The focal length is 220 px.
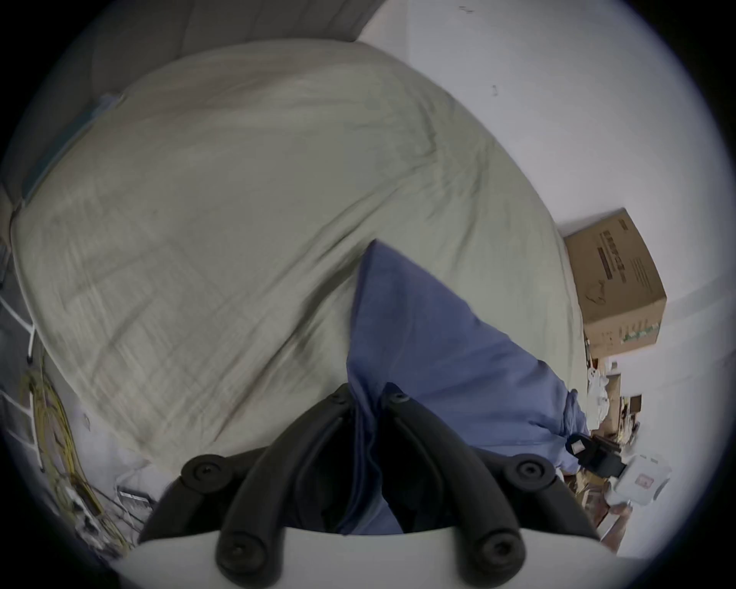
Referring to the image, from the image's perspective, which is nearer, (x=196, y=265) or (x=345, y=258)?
(x=196, y=265)

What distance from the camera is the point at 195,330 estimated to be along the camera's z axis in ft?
0.284

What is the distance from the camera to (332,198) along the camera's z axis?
0.151 metres

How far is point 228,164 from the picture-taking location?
115mm

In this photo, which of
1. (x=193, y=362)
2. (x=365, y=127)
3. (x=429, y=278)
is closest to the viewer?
(x=193, y=362)

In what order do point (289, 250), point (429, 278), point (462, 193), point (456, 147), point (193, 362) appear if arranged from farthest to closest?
point (456, 147) → point (462, 193) → point (429, 278) → point (289, 250) → point (193, 362)

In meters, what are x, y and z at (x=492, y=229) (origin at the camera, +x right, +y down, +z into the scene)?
(0.185, -0.098, 0.283)

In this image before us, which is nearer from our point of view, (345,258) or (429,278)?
(345,258)

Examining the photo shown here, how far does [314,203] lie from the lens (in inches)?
5.58

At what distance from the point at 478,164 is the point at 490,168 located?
0.236 feet

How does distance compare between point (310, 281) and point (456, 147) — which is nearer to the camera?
point (310, 281)

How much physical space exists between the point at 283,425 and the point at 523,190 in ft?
2.811

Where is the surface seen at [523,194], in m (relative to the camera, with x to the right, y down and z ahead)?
(0.487, -0.318, 0.527)

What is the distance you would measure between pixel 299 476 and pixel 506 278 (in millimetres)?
316

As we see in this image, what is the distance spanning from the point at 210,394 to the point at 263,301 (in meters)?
0.057

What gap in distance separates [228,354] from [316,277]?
6.6 cm

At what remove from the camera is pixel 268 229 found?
0.395ft

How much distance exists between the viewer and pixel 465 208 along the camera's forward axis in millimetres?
255

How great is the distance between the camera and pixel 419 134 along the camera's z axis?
0.870ft

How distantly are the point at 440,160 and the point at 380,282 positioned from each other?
238mm

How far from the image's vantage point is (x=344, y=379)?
0.390 ft

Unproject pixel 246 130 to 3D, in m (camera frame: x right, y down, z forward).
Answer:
(-0.101, -0.136, 0.128)

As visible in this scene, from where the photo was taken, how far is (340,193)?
0.156 meters
